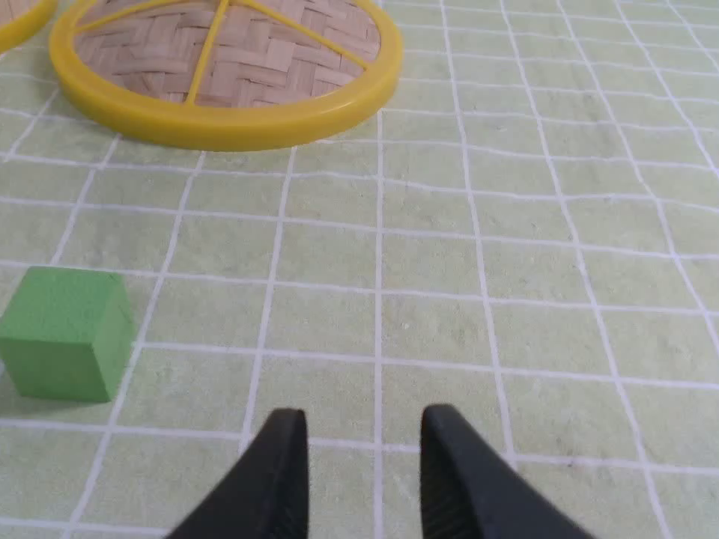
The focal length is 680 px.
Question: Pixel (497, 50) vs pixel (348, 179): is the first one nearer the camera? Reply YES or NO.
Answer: NO

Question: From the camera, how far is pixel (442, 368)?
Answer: 27.5 centimetres

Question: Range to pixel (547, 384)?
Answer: 27.4 centimetres

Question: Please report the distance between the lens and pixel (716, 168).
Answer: 39.9 centimetres

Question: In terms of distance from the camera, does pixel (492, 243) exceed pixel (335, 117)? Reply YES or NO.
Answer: NO

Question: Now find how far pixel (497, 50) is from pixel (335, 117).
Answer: 16.3 centimetres

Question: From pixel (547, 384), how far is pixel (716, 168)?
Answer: 20.7 centimetres

